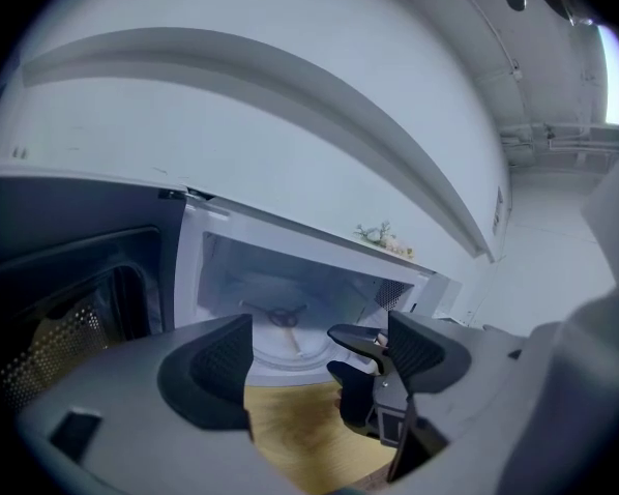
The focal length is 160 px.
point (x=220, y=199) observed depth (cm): 10.9
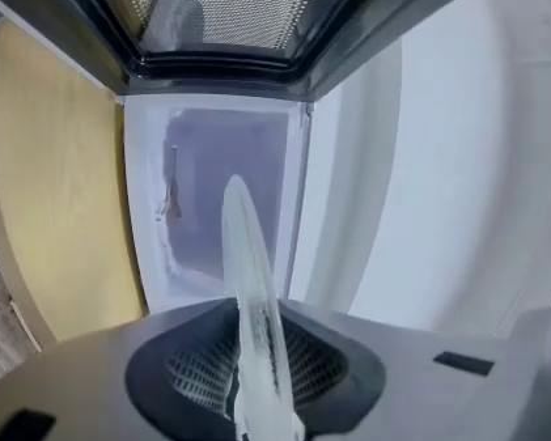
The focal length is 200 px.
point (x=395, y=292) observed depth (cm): 99.0
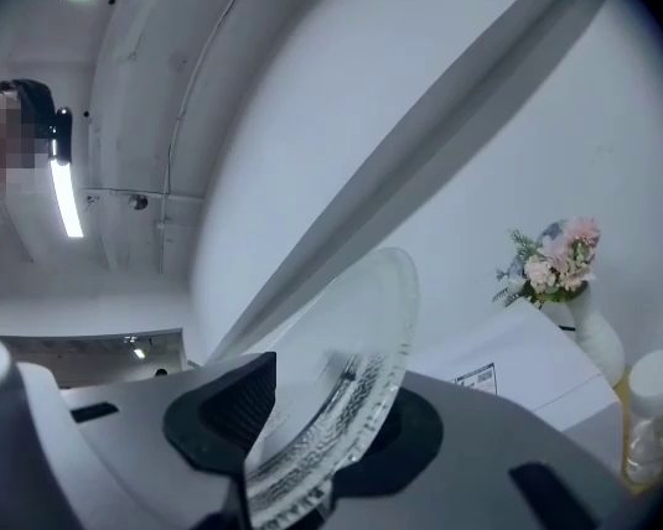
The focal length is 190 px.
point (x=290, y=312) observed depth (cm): 100.3
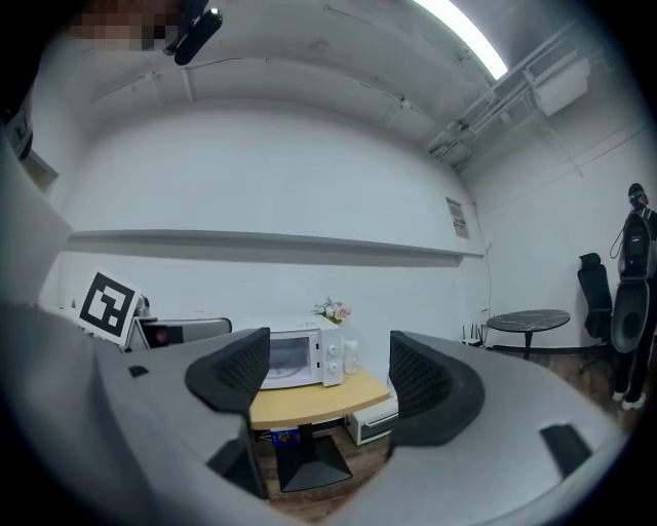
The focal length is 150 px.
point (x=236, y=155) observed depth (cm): 95.1
